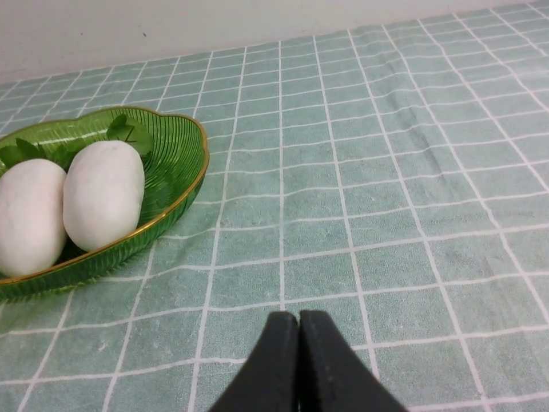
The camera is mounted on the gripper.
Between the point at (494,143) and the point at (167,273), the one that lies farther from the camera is the point at (494,143).
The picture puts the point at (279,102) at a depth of 0.57 m.
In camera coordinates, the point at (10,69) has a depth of 0.78 m.
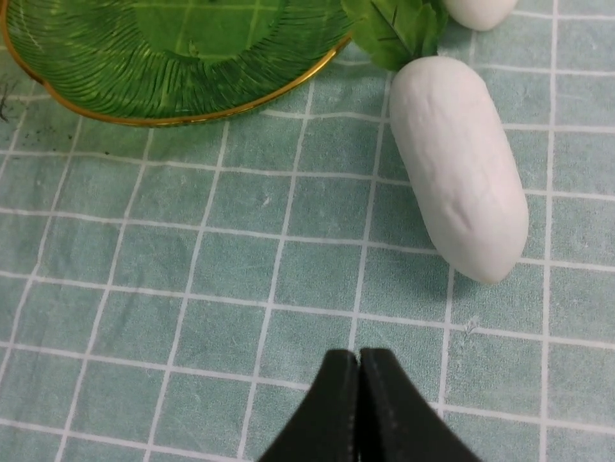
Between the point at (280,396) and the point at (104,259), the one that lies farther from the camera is the point at (104,259).
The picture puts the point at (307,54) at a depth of 0.37 m.
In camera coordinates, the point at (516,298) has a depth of 0.29 m.
